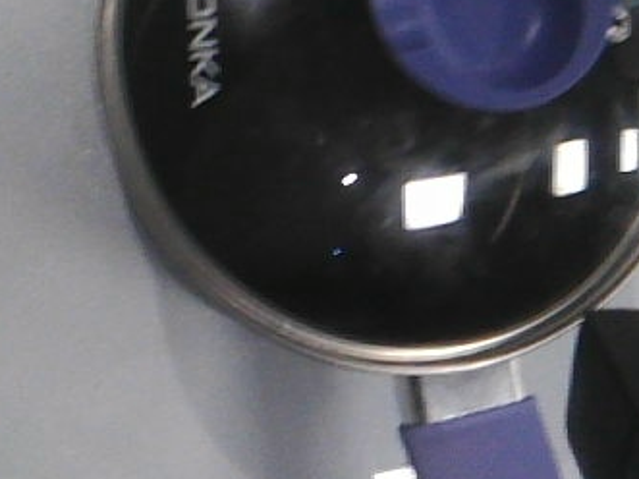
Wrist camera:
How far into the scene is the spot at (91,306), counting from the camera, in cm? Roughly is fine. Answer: It's roughly 31 centimetres from the lens.
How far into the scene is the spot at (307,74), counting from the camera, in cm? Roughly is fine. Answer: It's roughly 23 centimetres from the lens.
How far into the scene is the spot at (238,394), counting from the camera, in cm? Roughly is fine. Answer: It's roughly 32 centimetres from the lens.
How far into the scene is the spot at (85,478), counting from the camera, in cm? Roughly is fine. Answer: It's roughly 31 centimetres from the lens.
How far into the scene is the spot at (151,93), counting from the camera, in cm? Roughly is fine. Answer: It's roughly 23 centimetres from the lens.
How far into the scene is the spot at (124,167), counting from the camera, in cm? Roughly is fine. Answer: It's roughly 23 centimetres from the lens.
